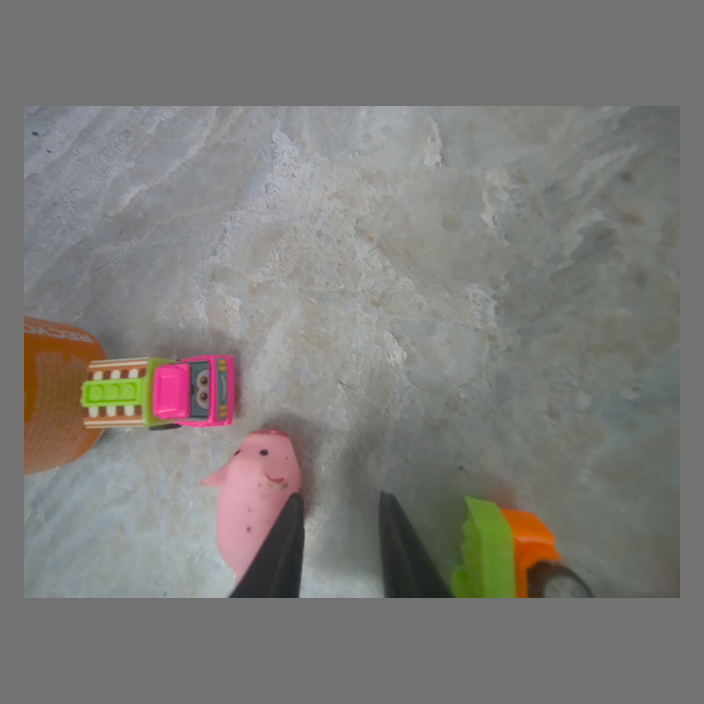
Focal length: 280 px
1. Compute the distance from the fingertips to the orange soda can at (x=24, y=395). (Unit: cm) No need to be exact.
12
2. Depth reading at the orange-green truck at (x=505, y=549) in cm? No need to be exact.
8
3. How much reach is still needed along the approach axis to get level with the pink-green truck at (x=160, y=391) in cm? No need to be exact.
3
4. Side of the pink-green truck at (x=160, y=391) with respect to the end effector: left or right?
left
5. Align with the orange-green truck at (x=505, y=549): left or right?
right
